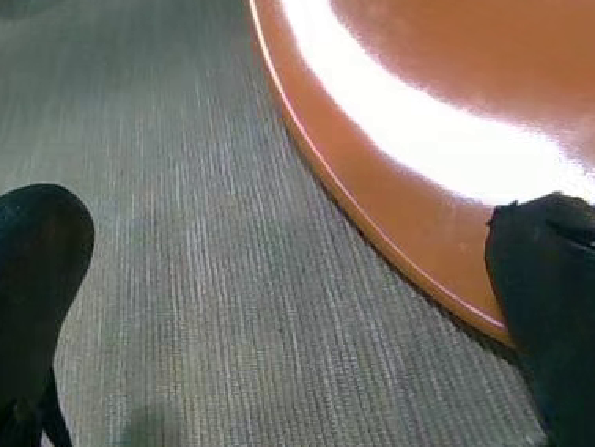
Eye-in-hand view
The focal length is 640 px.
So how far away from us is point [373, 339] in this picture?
4.9 inches
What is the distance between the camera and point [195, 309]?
5.7 inches
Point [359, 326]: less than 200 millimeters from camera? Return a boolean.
true
